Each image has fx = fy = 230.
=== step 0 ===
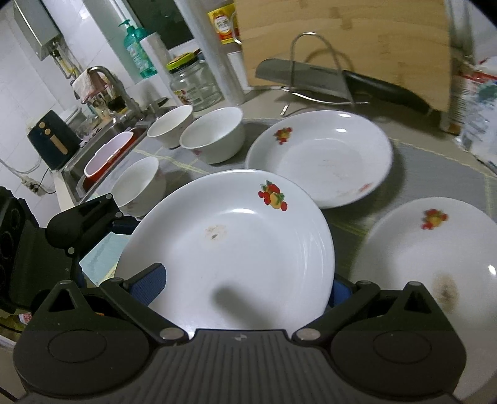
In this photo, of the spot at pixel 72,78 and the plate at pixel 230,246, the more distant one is the spot at pixel 72,78.
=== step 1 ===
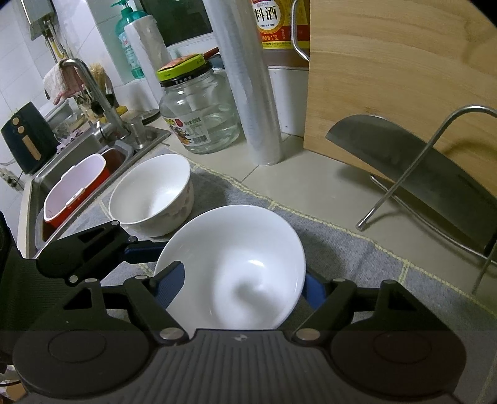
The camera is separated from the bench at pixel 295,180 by 27.4 centimeters.
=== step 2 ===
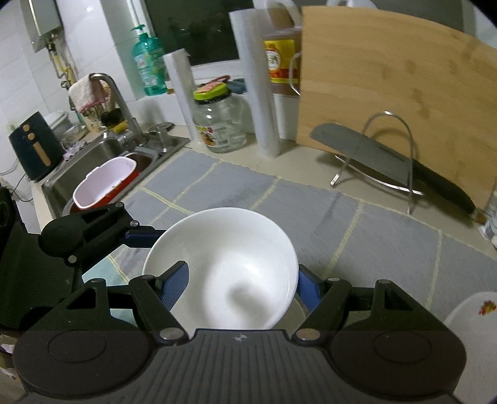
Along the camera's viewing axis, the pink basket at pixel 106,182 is 63.7 centimeters out.
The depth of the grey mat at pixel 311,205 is 35.8 centimeters.
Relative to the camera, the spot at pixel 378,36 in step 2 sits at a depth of 21.6 centimeters.
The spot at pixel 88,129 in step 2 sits 105.1 centimeters from the camera.
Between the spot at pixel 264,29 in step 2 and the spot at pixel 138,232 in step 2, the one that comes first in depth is the spot at pixel 138,232 in step 2.
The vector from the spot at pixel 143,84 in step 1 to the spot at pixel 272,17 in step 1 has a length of 47.0 centimeters.
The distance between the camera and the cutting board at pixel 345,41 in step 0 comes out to 23.7 centimeters.
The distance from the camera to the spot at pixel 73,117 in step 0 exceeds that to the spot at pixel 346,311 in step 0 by 109.5 centimeters.
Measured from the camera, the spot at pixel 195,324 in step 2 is 15.2 centimeters away.
